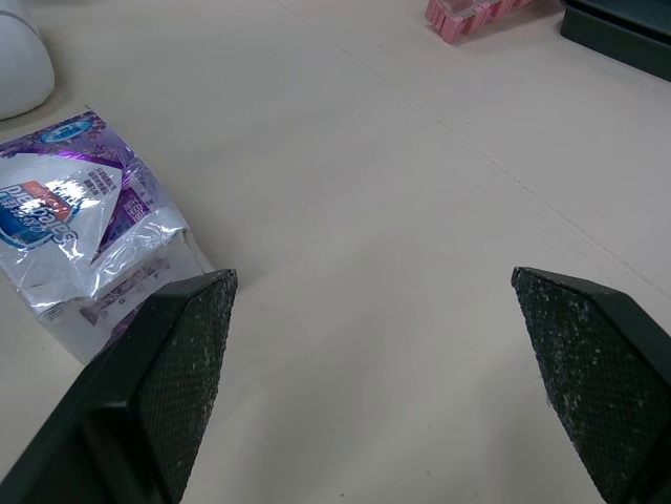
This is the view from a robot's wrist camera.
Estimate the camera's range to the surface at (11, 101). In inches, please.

around 8.5 inches

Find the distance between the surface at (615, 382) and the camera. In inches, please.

around 2.6 inches

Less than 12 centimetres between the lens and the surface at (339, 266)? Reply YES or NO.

NO

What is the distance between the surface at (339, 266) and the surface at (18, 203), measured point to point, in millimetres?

around 115 millimetres

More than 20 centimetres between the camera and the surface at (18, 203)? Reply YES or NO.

NO

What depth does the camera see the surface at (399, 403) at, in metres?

around 0.130 metres

